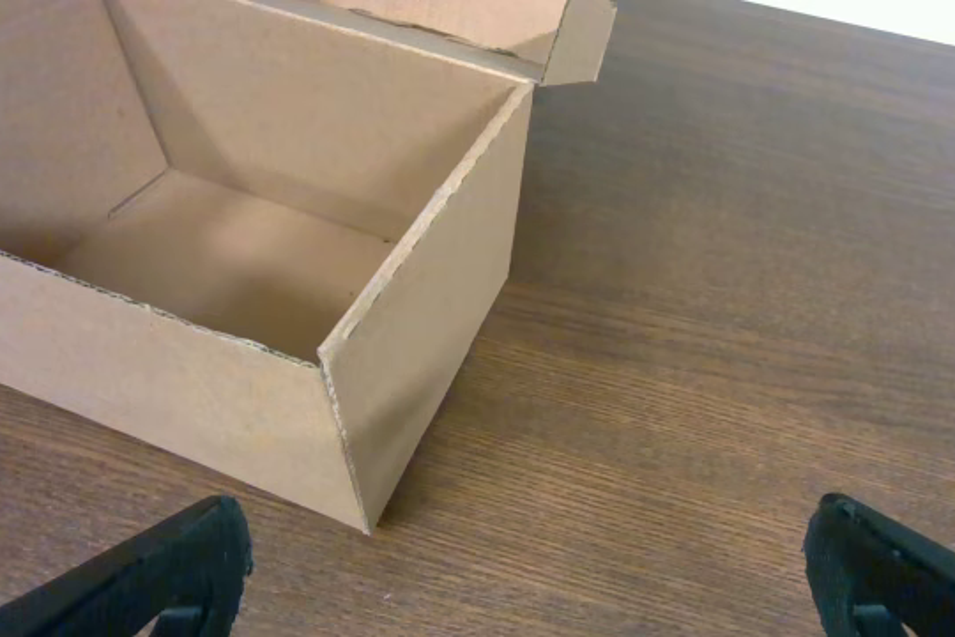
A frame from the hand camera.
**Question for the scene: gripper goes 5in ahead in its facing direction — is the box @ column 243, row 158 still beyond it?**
yes

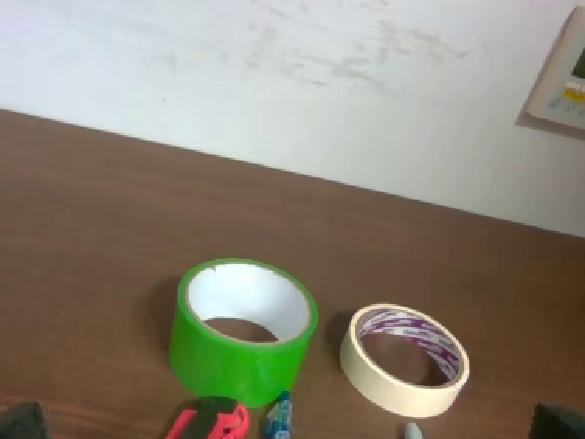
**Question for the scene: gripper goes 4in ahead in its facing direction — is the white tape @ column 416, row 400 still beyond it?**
yes

